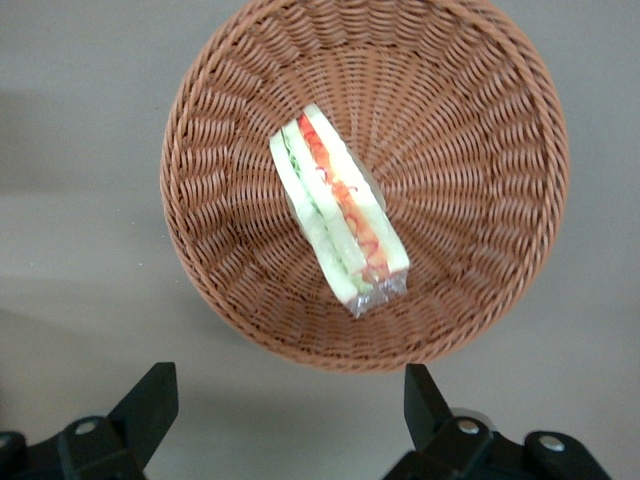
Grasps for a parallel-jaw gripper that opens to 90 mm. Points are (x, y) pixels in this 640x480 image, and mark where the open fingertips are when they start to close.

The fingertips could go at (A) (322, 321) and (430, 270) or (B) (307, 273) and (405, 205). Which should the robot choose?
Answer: B

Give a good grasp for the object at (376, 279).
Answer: [[300, 252], [392, 200]]

